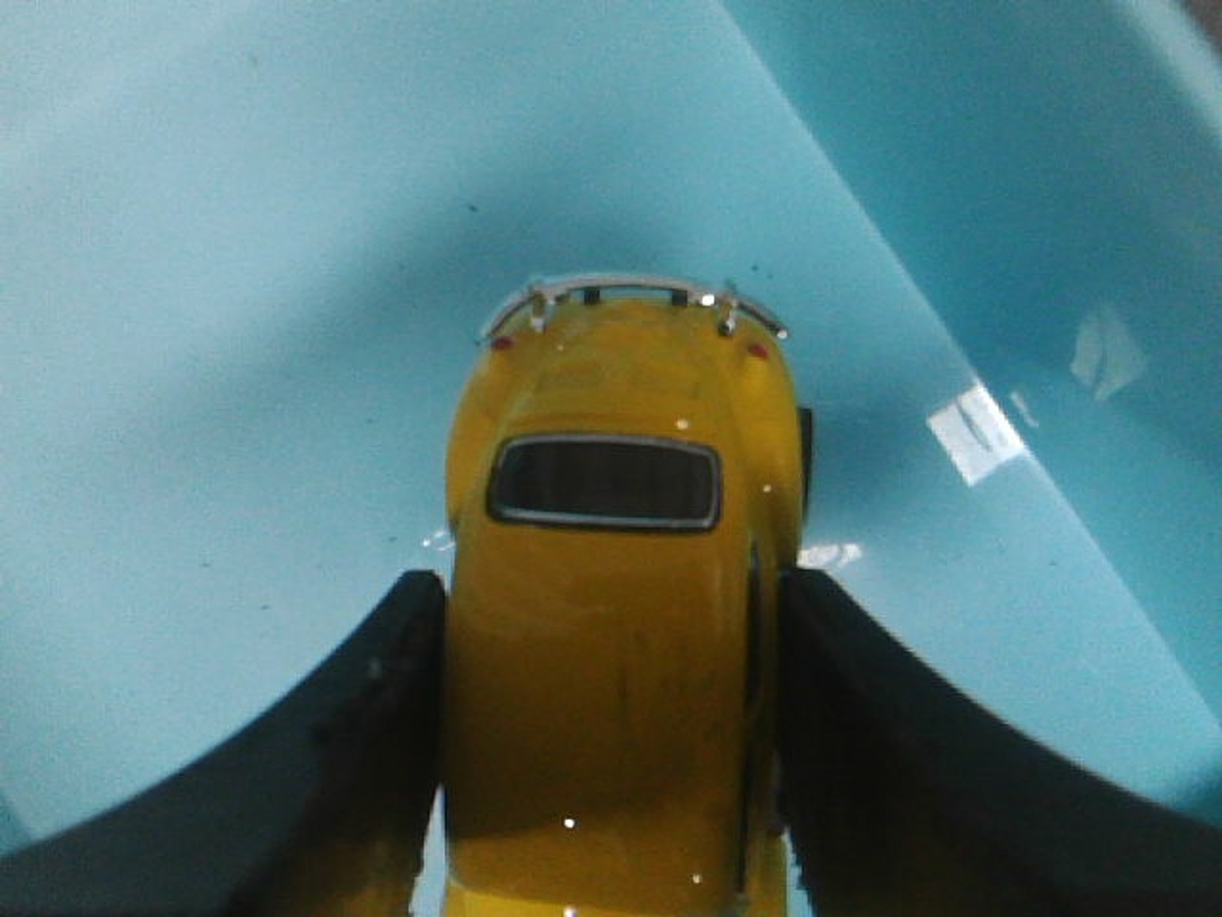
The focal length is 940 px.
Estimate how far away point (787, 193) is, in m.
0.188
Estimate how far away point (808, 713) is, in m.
0.094
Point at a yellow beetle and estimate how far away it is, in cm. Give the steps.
Pixel: (625, 472)
Edge pixels: (453, 594), (774, 599)
Span in pixels = √((774 − 453)² + (599 − 594)²) = 321 px
True span ≈ 3.6 cm
Distance from the camera = focal length × true span / span in pixels = 940 × 3.6 / 321 = 10.5 cm
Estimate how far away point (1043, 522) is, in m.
0.192
